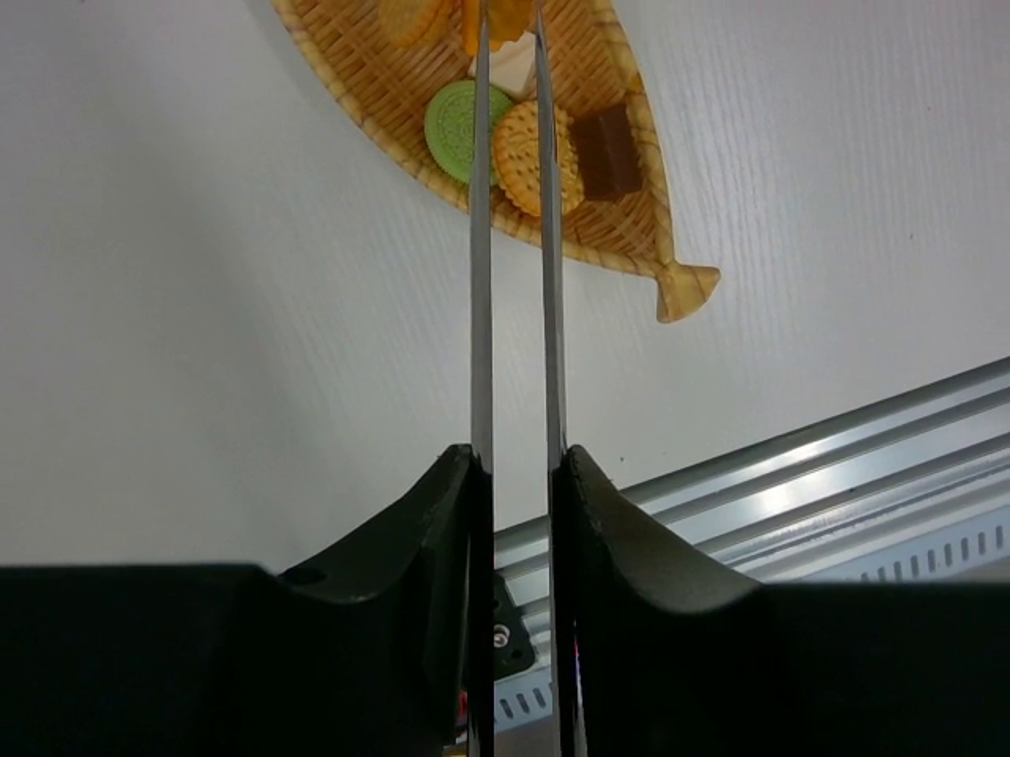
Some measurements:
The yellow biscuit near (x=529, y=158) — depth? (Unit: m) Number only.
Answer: 0.251
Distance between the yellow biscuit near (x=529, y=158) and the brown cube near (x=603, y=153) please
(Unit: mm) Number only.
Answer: 32
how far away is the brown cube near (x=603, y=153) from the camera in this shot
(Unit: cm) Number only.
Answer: 25.7
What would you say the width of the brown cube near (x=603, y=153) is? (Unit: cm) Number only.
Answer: 2.3
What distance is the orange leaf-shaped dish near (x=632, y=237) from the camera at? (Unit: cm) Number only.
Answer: 26.5
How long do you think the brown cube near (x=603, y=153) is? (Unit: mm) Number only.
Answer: 36
